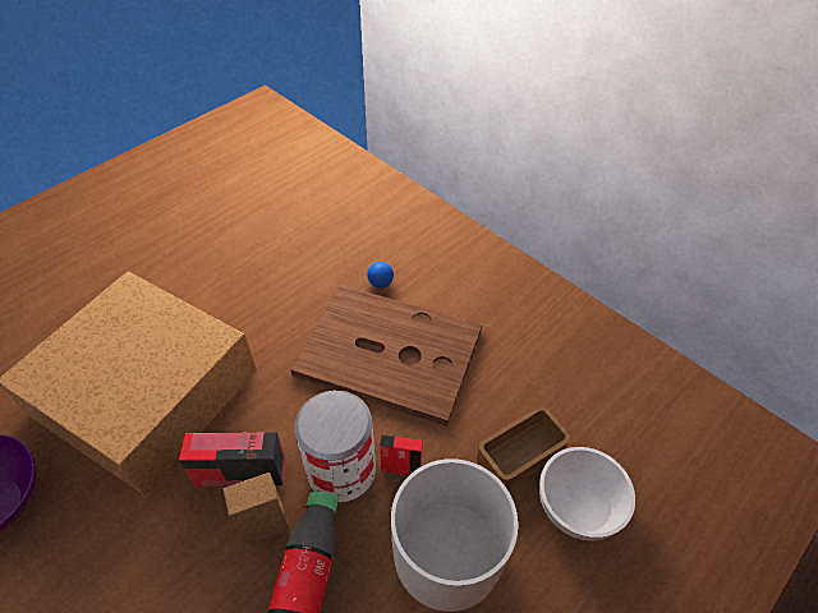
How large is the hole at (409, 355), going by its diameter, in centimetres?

2.8

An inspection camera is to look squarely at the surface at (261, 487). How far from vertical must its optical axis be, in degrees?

0

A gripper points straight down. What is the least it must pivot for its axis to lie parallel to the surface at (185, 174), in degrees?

90

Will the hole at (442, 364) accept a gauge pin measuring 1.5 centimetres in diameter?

yes

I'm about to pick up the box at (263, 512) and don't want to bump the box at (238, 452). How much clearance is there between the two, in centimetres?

2.0

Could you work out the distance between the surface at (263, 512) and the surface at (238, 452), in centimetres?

6.8

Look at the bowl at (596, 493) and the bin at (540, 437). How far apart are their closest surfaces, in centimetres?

0.5

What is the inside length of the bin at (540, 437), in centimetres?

8.4

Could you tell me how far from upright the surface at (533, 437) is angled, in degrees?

90

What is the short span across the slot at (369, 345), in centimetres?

1.6

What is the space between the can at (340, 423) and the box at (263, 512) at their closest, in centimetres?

3.3

